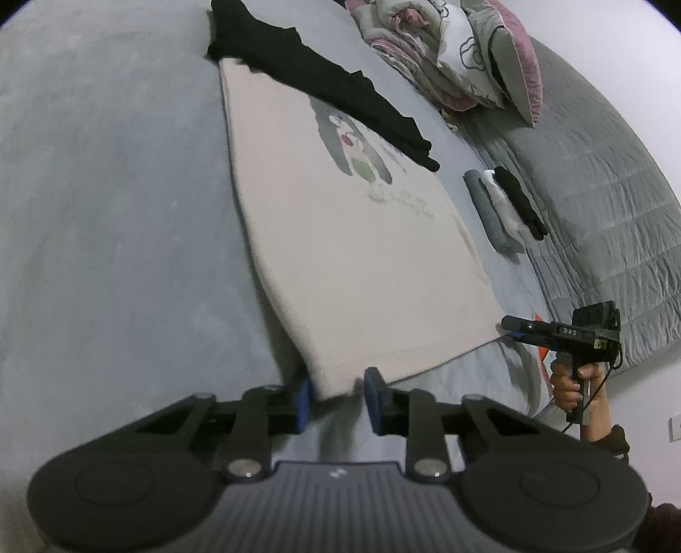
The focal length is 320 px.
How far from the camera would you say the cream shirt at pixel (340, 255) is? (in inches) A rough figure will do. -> 8 inches.
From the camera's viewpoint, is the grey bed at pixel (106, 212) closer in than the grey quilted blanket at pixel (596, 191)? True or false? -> True
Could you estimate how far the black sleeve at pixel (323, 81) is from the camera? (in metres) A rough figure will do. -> Around 0.31 metres.
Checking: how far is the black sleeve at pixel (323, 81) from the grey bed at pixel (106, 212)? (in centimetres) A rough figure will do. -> 31 centimetres
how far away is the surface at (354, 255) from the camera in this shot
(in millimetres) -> Depth: 223 millimetres.
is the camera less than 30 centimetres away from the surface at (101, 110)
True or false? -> True
